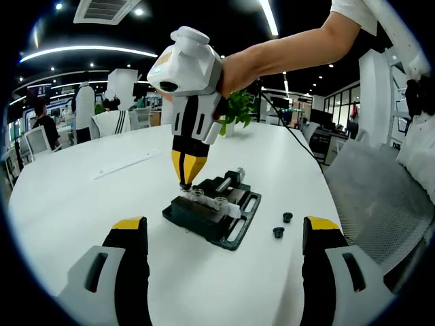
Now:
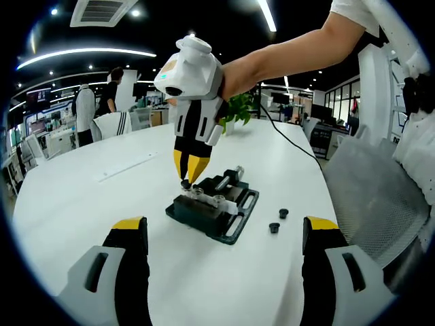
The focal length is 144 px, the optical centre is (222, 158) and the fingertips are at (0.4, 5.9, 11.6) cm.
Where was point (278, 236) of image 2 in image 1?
[282, 241]
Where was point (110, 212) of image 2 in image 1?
[106, 212]
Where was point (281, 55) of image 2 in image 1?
[281, 50]
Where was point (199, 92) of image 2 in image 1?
[196, 86]
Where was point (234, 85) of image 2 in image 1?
[234, 80]
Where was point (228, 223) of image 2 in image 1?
[229, 227]
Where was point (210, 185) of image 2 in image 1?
[210, 187]
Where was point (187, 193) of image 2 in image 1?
[187, 194]
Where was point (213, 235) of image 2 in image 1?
[214, 240]
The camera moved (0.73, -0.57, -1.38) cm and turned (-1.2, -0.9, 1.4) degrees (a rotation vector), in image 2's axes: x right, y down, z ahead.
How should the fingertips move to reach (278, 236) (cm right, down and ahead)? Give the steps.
In image 1: (282, 241)
Lens distortion: too large to triangulate
Depth by eye ≈ 20.6 cm
Right of the camera ≈ 9.6 cm
Down from the camera ≈ 13.3 cm
Offset = (right, down, depth) − fingertips = (9.6, 13.3, 20.6) − (0.4, 5.9, 11.6) = (9.2, 7.4, 9.0) cm
Is that point where the fingertips would close? no
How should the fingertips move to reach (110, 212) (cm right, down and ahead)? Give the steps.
In image 1: (106, 212)
Lens distortion: too large to triangulate
Depth by eye ≈ 21.5 cm
Right of the camera ≈ -23.0 cm
Down from the camera ≈ 11.2 cm
Offset = (right, down, depth) − fingertips = (-23.0, 11.2, 21.5) − (0.4, 5.9, 11.6) = (-23.4, 5.3, 9.9) cm
Is that point where the fingertips would close? no
